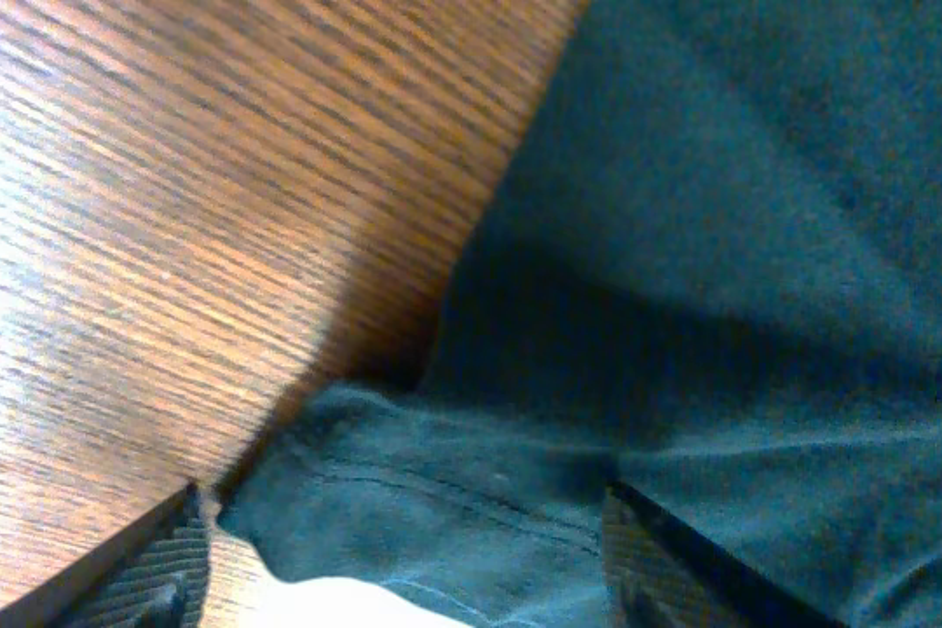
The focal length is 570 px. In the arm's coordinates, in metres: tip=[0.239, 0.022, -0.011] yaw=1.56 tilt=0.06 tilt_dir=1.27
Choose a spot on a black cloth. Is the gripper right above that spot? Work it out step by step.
Black cloth: at (698, 348)
Spot straight below the gripper: (402, 512)
Offset right in the image ~ 0.045 m
Offset up in the image ~ 0.031 m
Image right, in the arm's axes = (cos(yaw), sin(yaw)) = (cos(1.56), sin(1.56)) = (0.011, 1.000)
Image up, in the arm's axes = (-sin(yaw), cos(yaw)) = (-1.000, 0.011)
Move = offset right * image right + offset up * image up = 0.045 * (0.011, 1.000) + 0.031 * (-1.000, 0.011) = (-0.031, 0.045) m
Goal = tip + move = (0.239, 0.022) + (-0.031, 0.045) = (0.208, 0.067) m
Distance to move = sqrt((-0.031)**2 + 0.045**2) = 0.055 m
Lined up (within 0.02 m)? 0.055 >= 0.02, so no
